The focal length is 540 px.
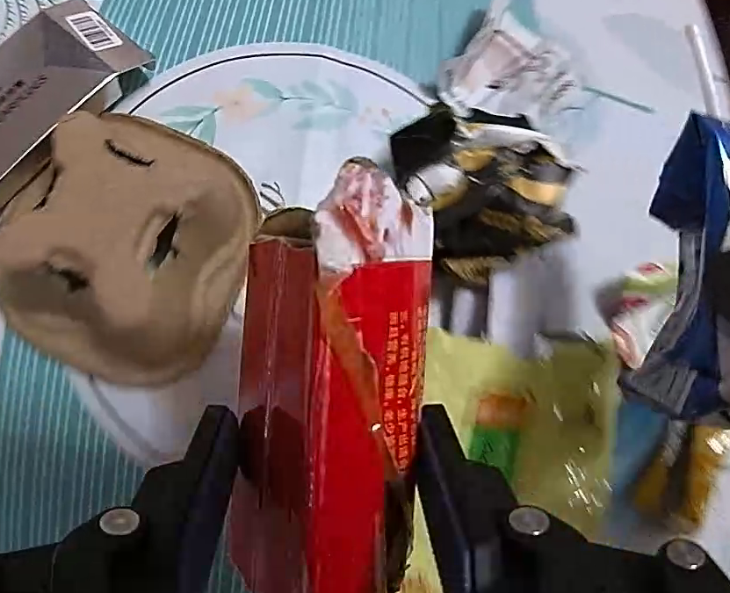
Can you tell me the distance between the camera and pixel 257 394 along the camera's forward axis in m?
0.108

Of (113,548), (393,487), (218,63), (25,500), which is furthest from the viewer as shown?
(218,63)

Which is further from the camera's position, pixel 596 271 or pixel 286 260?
pixel 596 271

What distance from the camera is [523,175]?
0.223 m

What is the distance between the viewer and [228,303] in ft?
0.735

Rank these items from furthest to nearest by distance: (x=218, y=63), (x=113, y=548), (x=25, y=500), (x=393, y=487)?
(x=218, y=63) → (x=25, y=500) → (x=393, y=487) → (x=113, y=548)

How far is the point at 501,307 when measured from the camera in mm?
265

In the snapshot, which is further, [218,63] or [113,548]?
[218,63]

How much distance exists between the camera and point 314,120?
0.857 ft

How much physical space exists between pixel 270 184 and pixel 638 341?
0.669ft

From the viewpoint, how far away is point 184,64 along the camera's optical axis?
249 millimetres

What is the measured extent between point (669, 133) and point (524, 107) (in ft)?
0.422

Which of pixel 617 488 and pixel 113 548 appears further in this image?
pixel 617 488

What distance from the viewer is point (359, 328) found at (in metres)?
0.093

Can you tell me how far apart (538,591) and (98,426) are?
20.3 centimetres

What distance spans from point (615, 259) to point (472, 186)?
13.0cm

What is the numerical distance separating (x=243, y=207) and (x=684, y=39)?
0.398 m

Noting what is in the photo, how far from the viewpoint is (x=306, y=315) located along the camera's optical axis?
0.093 metres

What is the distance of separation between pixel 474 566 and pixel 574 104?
1.014 ft

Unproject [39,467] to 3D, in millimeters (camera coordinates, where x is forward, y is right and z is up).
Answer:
(198, -141, -77)

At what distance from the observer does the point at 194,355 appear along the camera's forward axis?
8.66 inches

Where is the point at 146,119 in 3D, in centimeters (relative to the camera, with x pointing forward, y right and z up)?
(22.0, -9.8, 8.0)

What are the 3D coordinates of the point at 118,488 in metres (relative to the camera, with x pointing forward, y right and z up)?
(0.207, -0.105, -0.084)
